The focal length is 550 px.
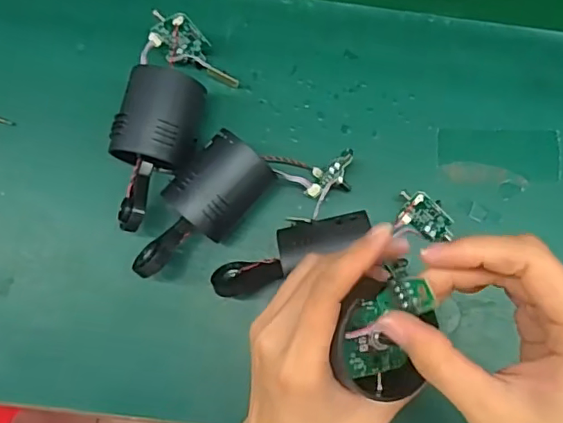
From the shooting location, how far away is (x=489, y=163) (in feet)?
1.39

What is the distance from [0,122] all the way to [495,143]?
39.2 cm

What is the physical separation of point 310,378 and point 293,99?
0.26m

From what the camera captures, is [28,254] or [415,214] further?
[28,254]

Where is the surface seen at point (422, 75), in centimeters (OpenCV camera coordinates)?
(11.9, -11.5, 44.3)

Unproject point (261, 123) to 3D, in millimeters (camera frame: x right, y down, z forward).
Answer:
(-14, -71, 444)

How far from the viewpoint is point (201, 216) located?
38.2 cm

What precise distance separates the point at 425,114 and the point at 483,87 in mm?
56

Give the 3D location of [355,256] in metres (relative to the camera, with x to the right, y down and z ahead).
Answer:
(0.035, 0.021, 0.248)

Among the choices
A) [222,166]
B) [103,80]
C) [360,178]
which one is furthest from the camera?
[103,80]

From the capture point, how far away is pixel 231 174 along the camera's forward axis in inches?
15.17

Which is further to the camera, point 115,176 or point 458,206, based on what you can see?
point 115,176

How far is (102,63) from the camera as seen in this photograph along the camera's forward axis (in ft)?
1.57

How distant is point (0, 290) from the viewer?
44.1cm

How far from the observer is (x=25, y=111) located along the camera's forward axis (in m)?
0.47

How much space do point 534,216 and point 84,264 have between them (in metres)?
0.35

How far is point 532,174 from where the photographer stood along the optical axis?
0.41 meters

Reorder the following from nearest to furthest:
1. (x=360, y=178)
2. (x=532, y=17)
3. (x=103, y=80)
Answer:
(x=360, y=178)
(x=103, y=80)
(x=532, y=17)

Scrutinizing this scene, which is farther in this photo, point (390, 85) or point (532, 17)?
point (532, 17)

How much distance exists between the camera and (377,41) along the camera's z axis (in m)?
0.45

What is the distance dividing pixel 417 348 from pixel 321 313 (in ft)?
0.16

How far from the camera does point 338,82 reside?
0.45 m

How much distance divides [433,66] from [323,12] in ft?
0.34
